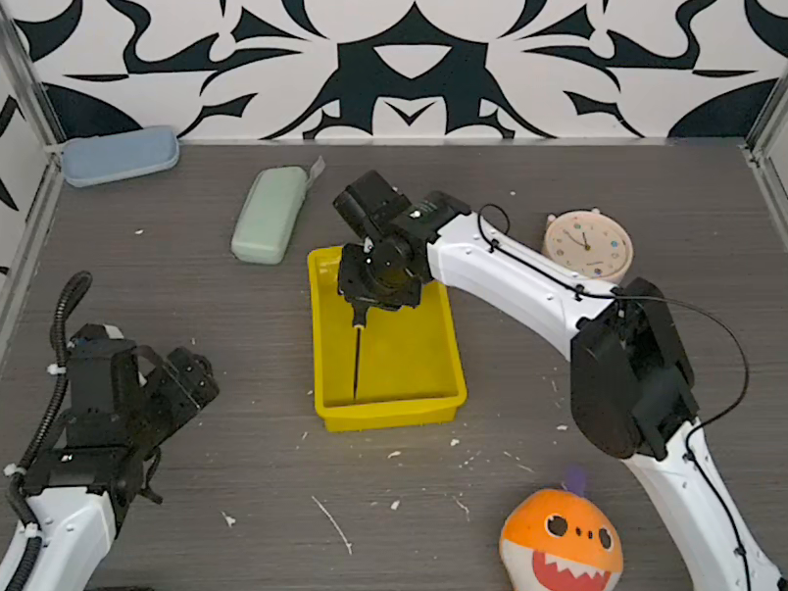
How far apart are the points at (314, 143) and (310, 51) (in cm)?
17.9
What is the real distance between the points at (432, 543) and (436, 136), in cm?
67.4
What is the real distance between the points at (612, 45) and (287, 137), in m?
0.547
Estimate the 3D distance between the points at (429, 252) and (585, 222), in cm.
46.7
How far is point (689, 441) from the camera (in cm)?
61.8
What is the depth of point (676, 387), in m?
0.620
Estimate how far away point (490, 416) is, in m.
0.934
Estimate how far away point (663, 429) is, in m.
0.625
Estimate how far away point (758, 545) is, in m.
0.658
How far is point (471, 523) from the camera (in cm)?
85.2
